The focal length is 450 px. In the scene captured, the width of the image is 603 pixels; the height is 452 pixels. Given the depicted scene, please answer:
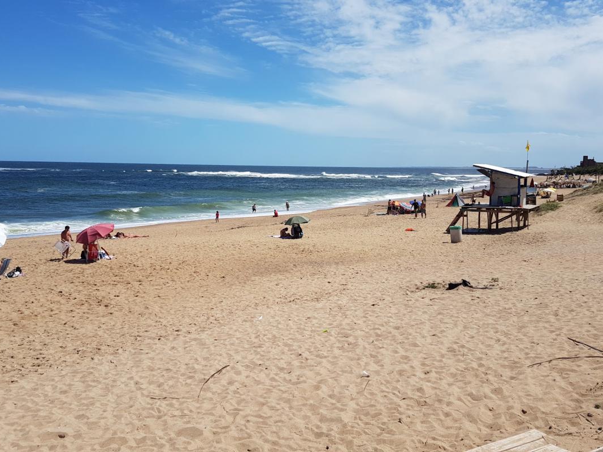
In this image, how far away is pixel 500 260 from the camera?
12.8 meters

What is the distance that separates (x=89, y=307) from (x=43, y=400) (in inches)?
173

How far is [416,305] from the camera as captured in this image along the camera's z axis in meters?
8.70

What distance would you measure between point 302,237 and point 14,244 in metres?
12.7

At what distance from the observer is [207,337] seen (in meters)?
7.75

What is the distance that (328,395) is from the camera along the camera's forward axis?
5526 millimetres

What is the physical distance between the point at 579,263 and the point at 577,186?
3821cm

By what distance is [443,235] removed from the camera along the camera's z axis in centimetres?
1874

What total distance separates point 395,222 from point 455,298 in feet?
51.9

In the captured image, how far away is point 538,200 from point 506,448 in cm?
3238

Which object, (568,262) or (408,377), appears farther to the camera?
(568,262)

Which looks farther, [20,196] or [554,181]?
[554,181]

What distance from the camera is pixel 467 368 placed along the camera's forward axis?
5891 mm

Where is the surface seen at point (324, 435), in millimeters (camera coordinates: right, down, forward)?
(233, 2177, 4717)

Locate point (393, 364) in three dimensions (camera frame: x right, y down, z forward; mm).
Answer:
(1248, 1886, 6197)

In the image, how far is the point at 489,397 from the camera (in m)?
5.14

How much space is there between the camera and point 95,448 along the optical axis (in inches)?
181

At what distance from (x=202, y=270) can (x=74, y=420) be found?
8.11 meters

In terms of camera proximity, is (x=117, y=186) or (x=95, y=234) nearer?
(x=95, y=234)

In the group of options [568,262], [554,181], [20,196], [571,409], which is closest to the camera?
[571,409]

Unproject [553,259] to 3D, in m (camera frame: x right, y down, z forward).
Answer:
(6.63, 0.87, 12.17)

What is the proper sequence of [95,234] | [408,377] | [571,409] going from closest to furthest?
[571,409], [408,377], [95,234]

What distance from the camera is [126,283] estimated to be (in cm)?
1182
